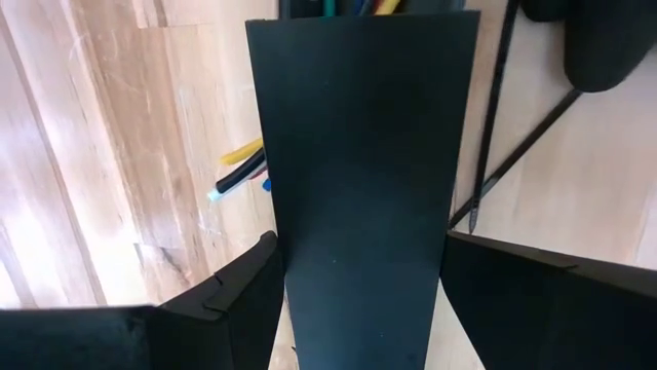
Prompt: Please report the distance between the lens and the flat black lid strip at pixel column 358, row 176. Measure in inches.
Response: around 3.3 in

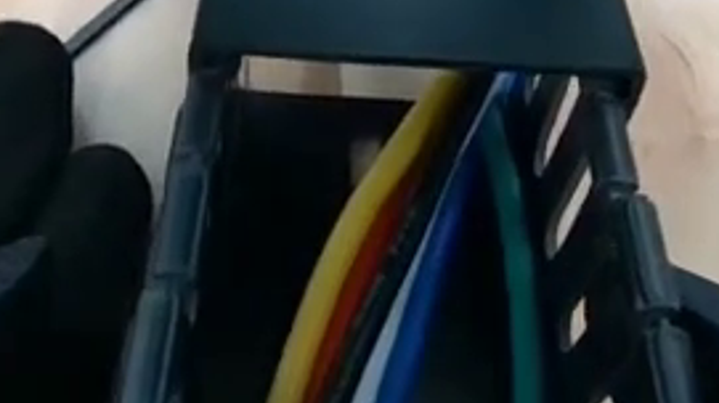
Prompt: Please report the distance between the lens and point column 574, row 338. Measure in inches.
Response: around 4.3 in

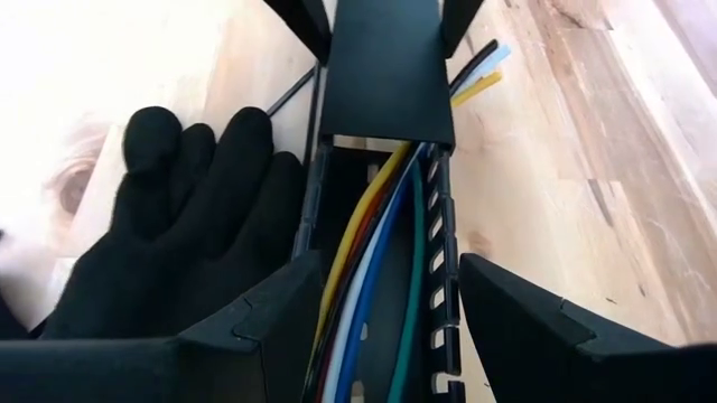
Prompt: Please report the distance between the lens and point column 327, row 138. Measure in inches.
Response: around 5.0 in

